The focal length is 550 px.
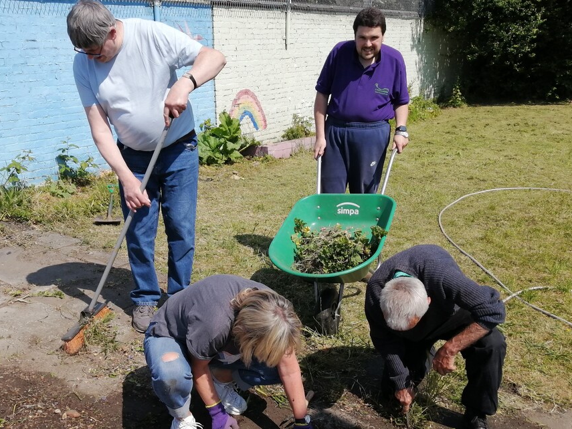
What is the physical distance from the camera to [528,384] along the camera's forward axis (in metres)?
2.93

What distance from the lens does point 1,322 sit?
322cm

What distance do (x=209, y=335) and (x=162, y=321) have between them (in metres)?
0.36

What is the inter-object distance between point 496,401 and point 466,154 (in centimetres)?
611

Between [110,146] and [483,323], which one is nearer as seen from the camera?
[483,323]

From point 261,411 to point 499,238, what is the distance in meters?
3.04

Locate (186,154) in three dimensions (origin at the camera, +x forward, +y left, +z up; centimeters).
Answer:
(316, 57, 35)

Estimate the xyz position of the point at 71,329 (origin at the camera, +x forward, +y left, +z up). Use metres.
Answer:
(2.99, 1.17, -0.63)

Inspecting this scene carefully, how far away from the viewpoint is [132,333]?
324 centimetres

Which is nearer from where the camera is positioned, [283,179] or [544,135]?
[283,179]

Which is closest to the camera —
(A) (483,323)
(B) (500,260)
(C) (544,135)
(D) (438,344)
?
(A) (483,323)

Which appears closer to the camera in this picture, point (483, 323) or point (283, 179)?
point (483, 323)

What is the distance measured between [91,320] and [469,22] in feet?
41.8

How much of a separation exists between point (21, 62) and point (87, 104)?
10.1ft

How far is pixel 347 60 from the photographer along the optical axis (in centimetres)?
382

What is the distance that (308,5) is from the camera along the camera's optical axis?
8.87 meters

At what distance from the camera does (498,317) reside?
2.34 metres

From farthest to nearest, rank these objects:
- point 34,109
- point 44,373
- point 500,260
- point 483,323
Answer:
point 34,109
point 500,260
point 44,373
point 483,323

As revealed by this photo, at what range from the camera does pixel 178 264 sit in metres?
3.30

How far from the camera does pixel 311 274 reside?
2.80 meters

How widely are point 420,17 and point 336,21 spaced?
3935 mm

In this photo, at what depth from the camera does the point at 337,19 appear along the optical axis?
9.76 m

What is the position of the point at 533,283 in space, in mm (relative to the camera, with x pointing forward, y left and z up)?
(4039, -1788, -498)
